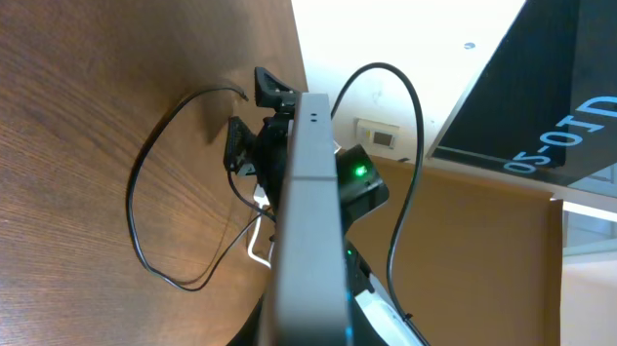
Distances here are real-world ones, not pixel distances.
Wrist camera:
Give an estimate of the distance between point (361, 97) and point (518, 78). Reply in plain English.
The straight-line distance between point (361, 97) and point (518, 78) is 0.340 metres.

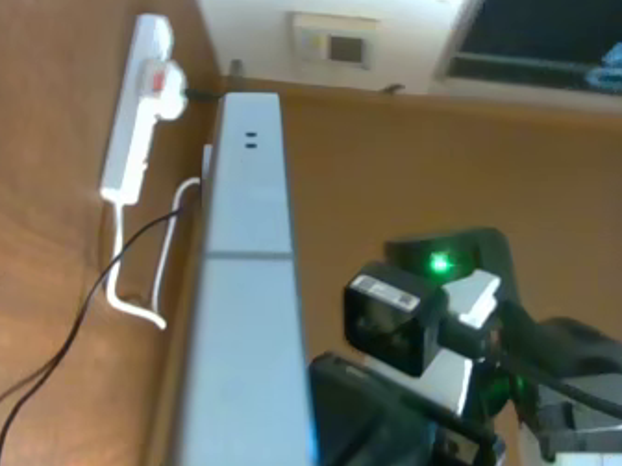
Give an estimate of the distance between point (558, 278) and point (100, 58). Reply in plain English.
The straight-line distance between point (558, 278) and point (100, 58) is 0.759 metres.

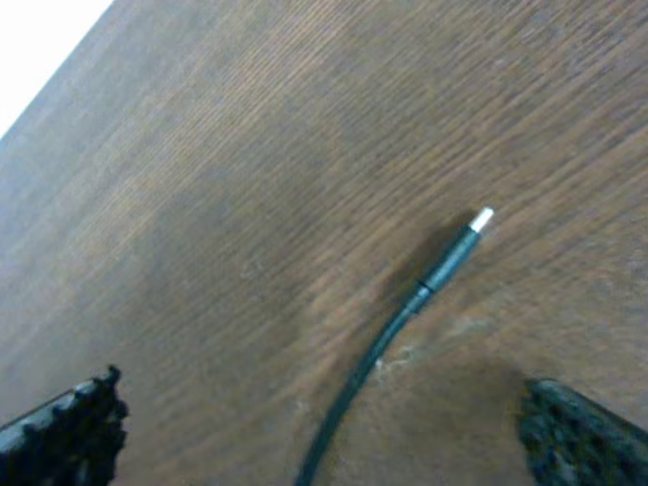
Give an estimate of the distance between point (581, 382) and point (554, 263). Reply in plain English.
The straight-line distance between point (581, 382) and point (554, 263) is 0.029 metres.

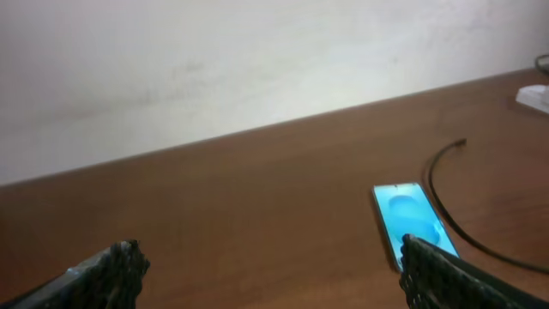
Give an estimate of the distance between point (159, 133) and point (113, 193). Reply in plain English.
The straight-line distance between point (159, 133) and point (113, 193) is 0.164 metres.

